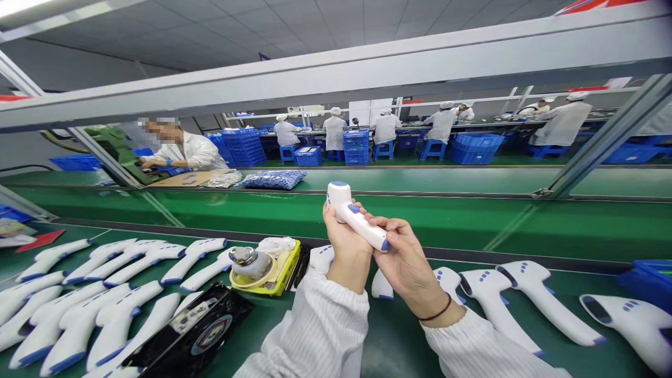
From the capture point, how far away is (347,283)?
21.2cm

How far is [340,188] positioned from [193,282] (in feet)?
1.469

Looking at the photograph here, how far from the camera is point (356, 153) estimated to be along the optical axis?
3.281 metres

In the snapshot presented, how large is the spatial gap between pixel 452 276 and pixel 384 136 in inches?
140.96

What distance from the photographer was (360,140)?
10.141ft

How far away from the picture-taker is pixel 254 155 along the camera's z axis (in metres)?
4.173

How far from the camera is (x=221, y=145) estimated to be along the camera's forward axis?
12.835 ft

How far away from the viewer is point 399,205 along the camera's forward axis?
80.2 cm

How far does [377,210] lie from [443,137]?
134.37 inches

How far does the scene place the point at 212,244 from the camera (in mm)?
472

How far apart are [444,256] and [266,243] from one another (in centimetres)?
44.7

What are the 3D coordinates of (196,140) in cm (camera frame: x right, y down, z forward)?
(-107.7, -54.8, 131.8)

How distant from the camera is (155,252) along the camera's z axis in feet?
1.519

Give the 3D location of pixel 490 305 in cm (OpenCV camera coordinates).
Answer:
(28.0, 26.5, 28.3)

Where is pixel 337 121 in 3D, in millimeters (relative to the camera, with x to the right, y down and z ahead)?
(156, -1883, 3316)

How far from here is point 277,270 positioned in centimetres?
34.9
